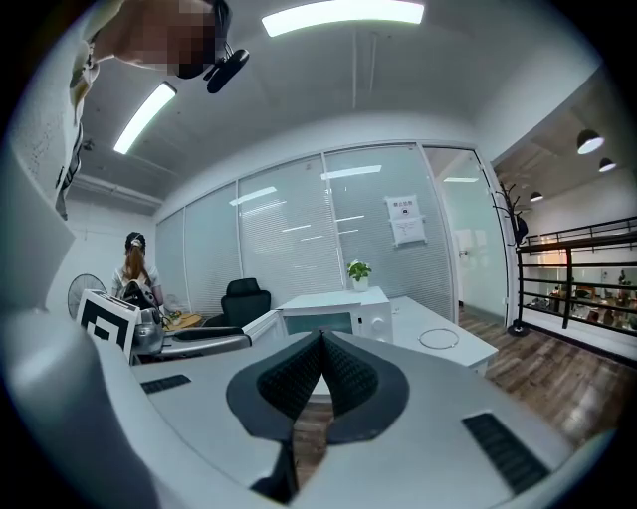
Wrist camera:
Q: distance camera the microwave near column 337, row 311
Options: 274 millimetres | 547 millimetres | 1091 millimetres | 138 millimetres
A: 547 millimetres
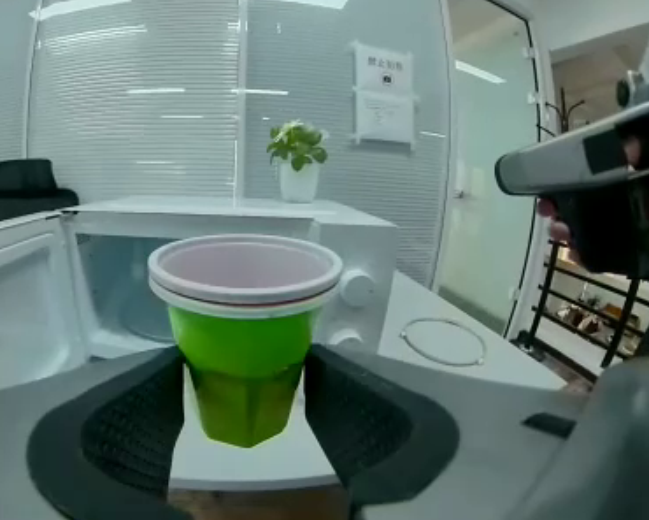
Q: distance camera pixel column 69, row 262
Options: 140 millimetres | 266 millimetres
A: 266 millimetres
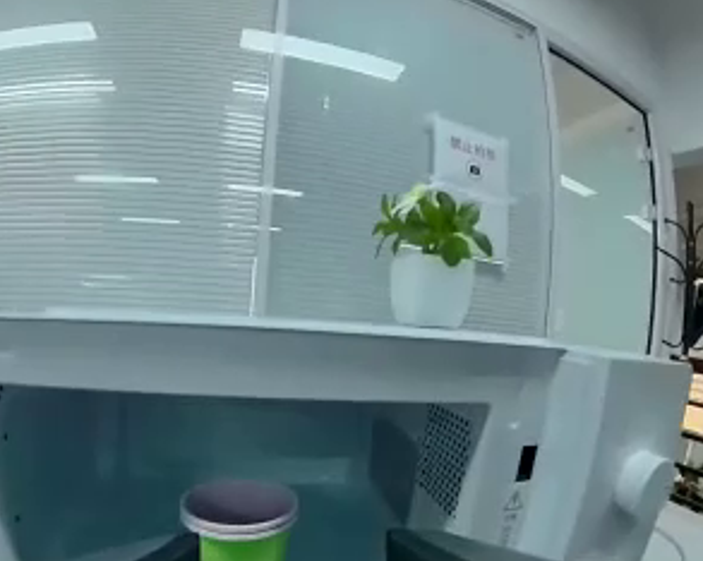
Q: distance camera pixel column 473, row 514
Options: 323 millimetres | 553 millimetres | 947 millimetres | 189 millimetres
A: 189 millimetres
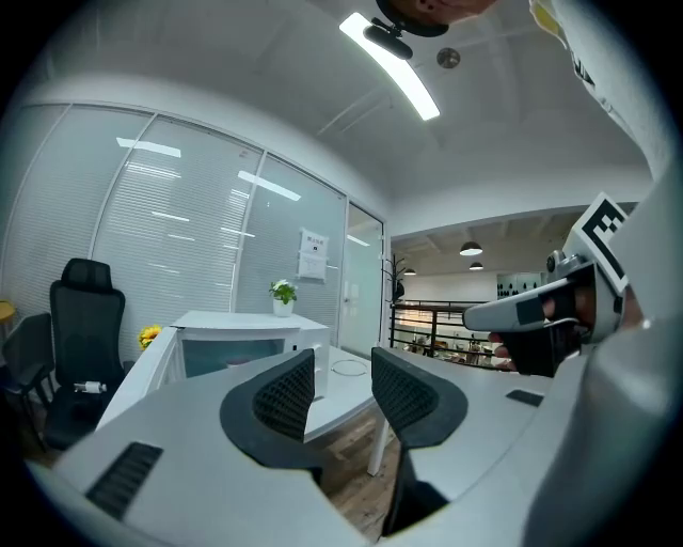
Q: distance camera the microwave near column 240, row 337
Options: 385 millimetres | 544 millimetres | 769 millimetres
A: 385 millimetres
